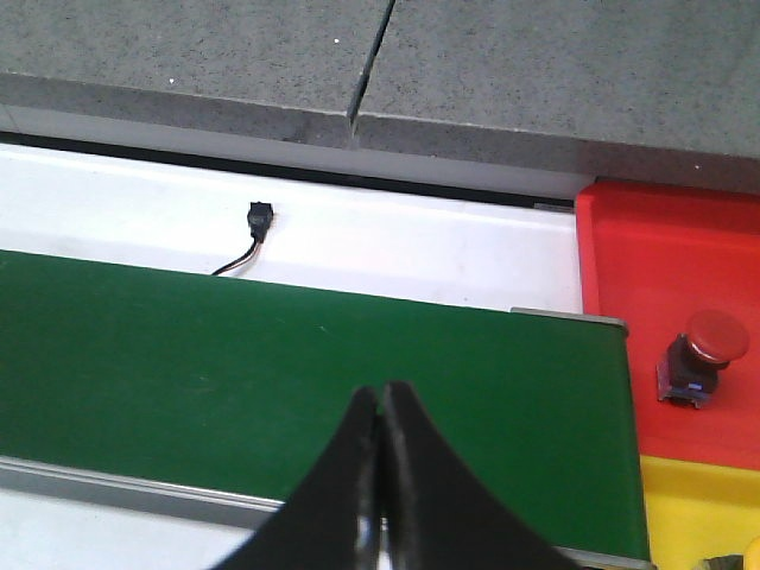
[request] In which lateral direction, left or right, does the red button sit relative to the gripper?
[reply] Right, that's it.
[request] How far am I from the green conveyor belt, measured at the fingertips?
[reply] 29.3 centimeters from the fingertips.
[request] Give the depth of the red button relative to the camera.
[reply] Depth: 38.3 centimeters.
